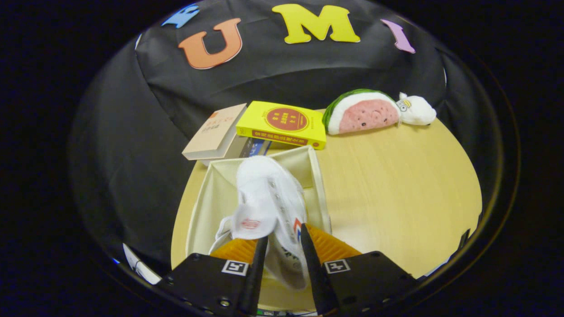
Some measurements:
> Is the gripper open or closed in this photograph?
Partly open, around a white item
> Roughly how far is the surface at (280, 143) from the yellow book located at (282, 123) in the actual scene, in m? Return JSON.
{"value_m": 0.078}
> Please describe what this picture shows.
A gripper reaches toward a white item with printed markings over an open cream box on a light wooden table, with books, a watermelon-slice plush and a small white toy nearby, and colourful letters on a black cloth behind.
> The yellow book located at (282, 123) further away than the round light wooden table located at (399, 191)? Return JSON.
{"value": true}
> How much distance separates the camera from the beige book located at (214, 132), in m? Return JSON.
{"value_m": 0.419}
